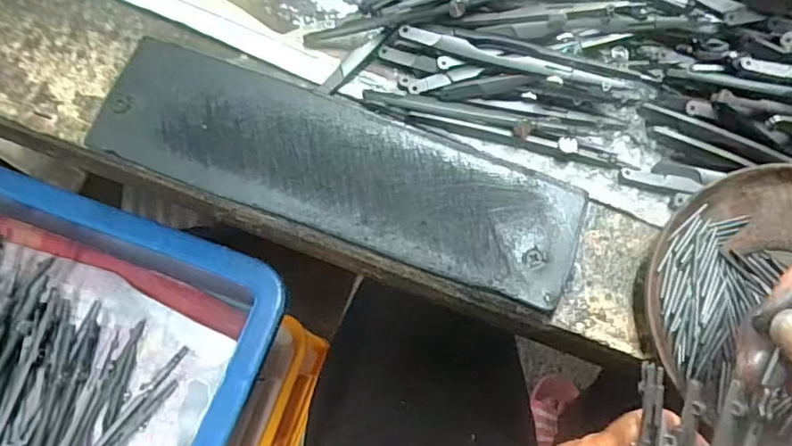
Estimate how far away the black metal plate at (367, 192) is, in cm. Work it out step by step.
Endpoints: (109, 91), (575, 258)
True span ≈ 21.7 cm
Span in pixels = √((575 − 109)² + (258 − 91)²) = 495 px
Focal length ≈ 550 px
Depth = focal length × true span / span in pixels = 550 × 21.7 / 495 = 24.1 cm
